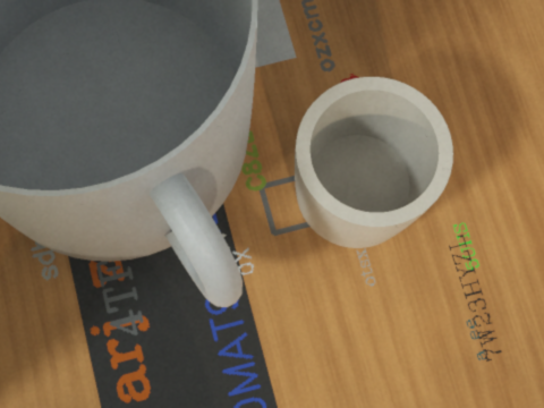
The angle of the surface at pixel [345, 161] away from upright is 90 deg.
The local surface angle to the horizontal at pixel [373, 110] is 87 deg.
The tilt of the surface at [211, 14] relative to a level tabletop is 88 deg.
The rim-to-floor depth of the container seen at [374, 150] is 3.5 cm.
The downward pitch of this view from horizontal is 76 deg.
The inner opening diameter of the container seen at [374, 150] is 3.6 cm.
